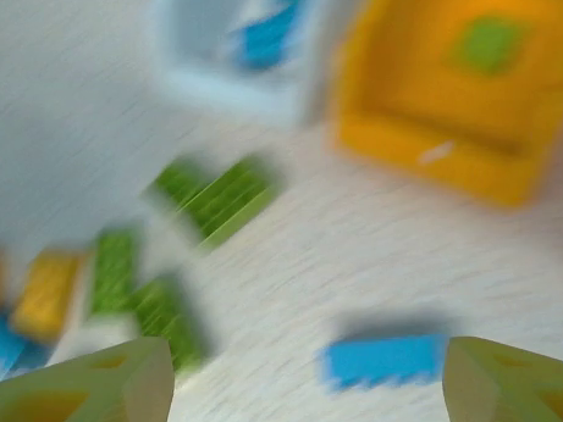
Suppose a bug flipped the camera feed horizontally. Would the blue brick at (x=408, y=360) then show up to the right or left of the green brick at (x=117, y=250)?
Left

Is the blue brick at (x=408, y=360)'s center x pixel coordinate greater than the green brick at (x=117, y=250)'s?
Yes

